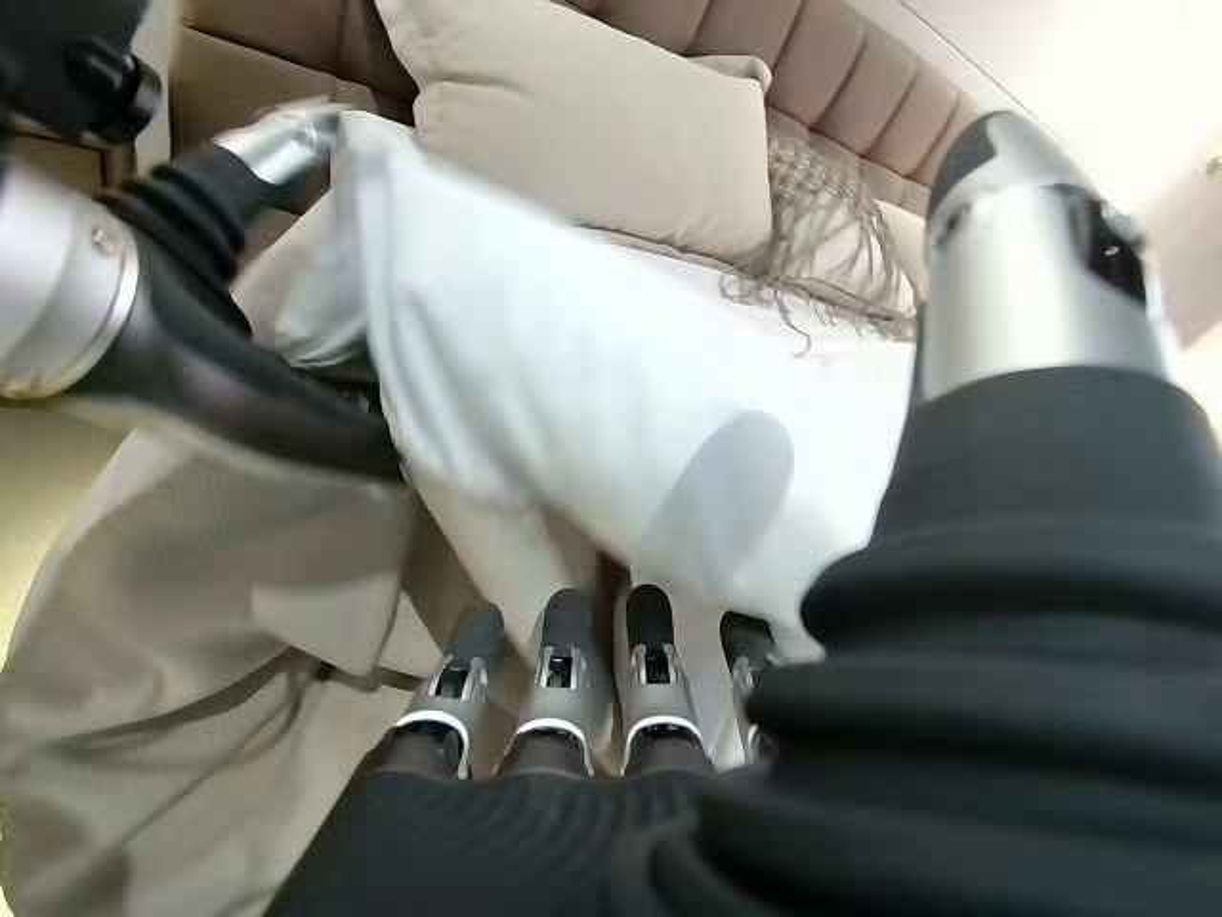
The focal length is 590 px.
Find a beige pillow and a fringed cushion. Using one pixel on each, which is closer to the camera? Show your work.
Beige pillow: at (592, 146), depth ~ 79.9 cm
Fringed cushion: at (833, 270), depth ~ 104.8 cm
Depths: 79.9 < 104.8
Closer: beige pillow
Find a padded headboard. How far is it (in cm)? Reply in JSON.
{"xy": [841, 75], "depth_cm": 121.1}
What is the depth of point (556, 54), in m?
0.791
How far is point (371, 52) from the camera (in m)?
0.834
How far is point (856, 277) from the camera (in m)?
1.077
